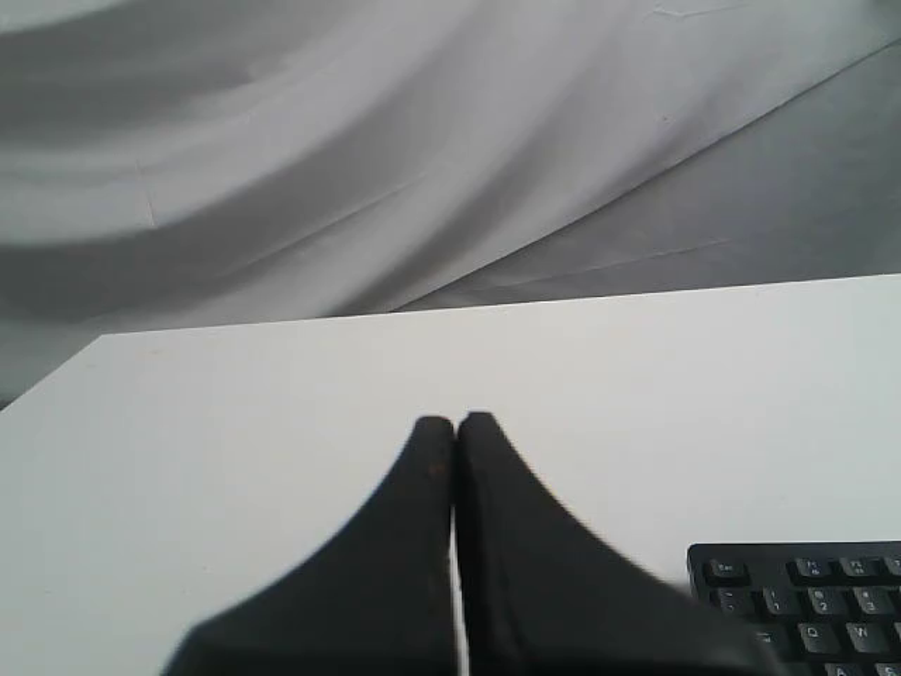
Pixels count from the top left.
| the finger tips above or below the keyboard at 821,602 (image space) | Above. |
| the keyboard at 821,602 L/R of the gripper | Right. |
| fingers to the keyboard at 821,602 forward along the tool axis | 12.8 cm. |
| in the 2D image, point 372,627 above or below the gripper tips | Below. |
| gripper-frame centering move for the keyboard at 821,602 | Right: 15.3 cm / down: 14.4 cm. |
